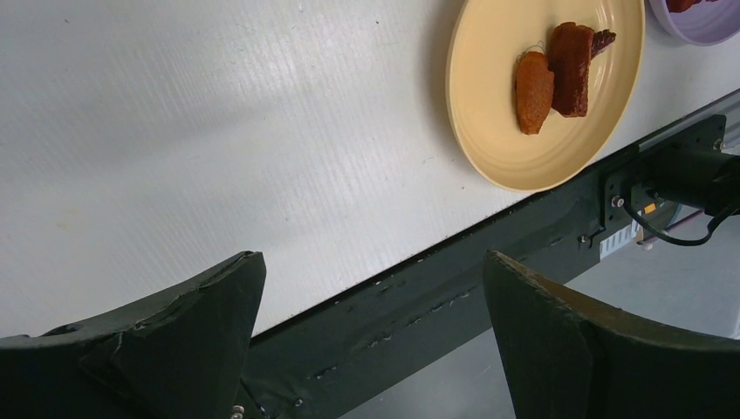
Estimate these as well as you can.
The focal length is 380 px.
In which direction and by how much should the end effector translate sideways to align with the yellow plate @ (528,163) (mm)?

Probably 141mm to the right.

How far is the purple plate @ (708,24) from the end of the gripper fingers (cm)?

I estimate 43.4cm.

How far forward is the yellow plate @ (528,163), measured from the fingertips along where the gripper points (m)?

About 0.176m.

